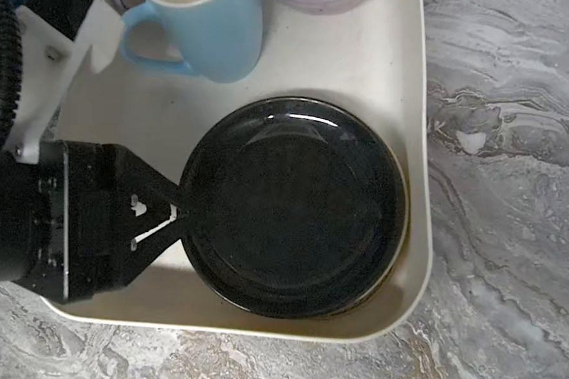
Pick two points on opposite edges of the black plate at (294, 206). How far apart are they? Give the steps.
Physical size ≈ 14.8 cm
Opposite edges: (294, 97), (294, 318)
Size in pixels = 318 - 97 = 221 px
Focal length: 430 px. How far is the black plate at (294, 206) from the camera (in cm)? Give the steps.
Depth = focal length · physical size / size in pixels = 430 · 14.8 / 221 = 28.8 cm
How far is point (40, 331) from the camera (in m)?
0.348
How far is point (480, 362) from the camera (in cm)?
28.4
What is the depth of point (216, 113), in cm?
37.5
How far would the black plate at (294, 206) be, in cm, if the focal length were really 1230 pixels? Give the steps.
Depth = focal length · physical size / size in pixels = 1230 · 14.8 / 221 = 82.4 cm
